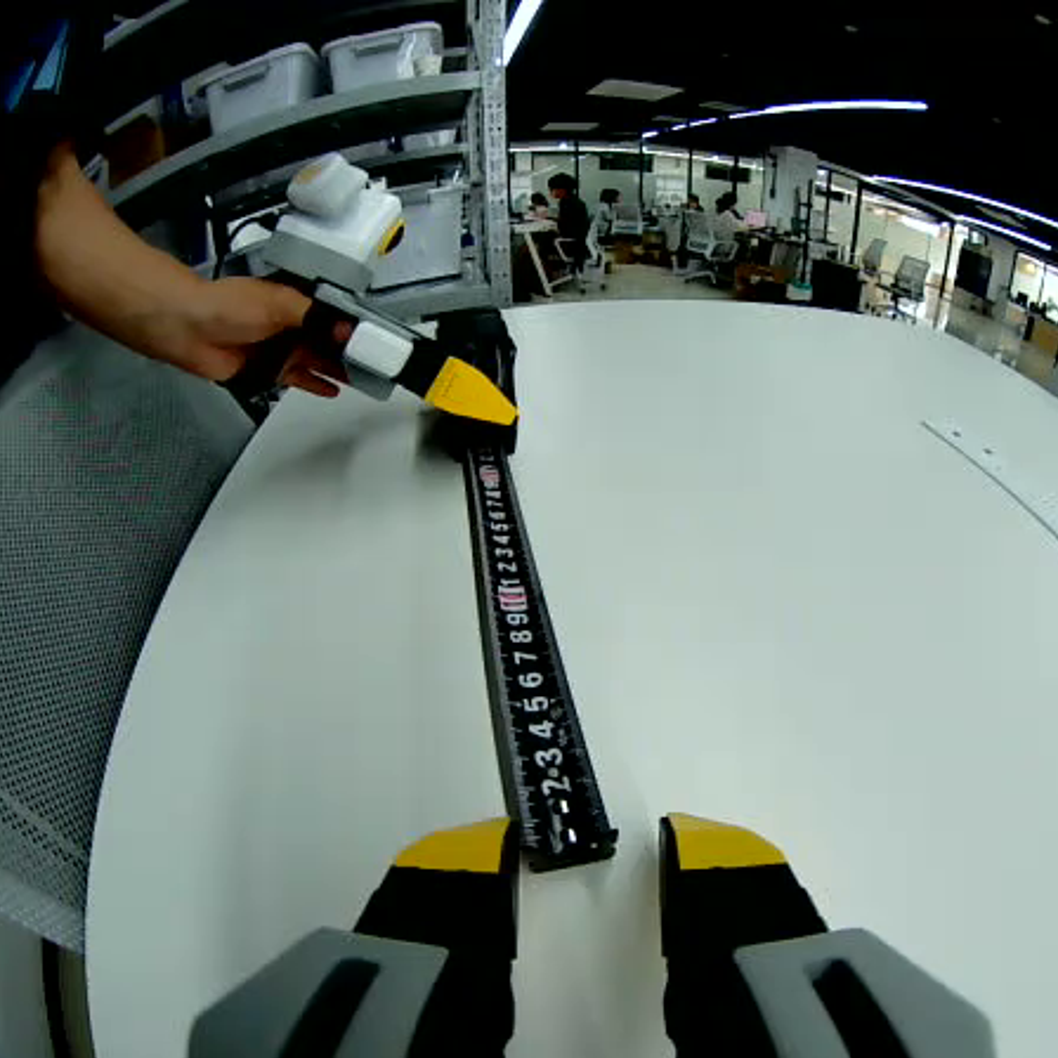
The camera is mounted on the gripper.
> What's the minimum gripper opening that fits around the tape measure?
About 2.5 centimetres
